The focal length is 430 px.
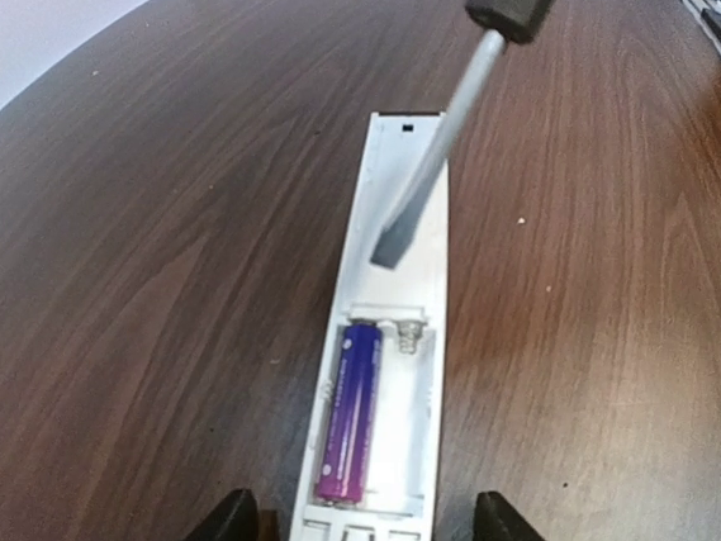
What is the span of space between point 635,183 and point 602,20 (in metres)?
0.217

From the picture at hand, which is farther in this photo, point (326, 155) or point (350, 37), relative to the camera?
point (350, 37)

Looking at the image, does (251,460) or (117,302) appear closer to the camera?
(251,460)

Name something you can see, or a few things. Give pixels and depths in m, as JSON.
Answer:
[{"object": "screwdriver", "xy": [432, 166], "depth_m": 0.073}, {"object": "table", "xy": [134, 293], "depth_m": 0.150}]

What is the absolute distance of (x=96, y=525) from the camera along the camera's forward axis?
97mm

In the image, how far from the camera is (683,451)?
91 millimetres

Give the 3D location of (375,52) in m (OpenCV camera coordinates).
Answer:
(0.010, -0.138, 0.247)

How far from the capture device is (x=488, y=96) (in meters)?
0.202

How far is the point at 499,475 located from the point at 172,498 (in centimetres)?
9.1

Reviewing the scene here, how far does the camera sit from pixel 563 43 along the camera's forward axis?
24.1 centimetres

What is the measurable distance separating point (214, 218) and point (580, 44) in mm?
260

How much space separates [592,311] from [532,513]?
0.066m

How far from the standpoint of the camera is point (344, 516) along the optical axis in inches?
3.05

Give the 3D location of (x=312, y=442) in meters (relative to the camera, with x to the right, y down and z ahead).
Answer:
(-0.011, 0.038, 0.088)

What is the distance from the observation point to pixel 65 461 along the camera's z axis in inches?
4.35

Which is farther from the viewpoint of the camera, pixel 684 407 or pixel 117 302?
pixel 117 302

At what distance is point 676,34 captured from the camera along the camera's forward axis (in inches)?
10.23

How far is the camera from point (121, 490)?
10.4 centimetres
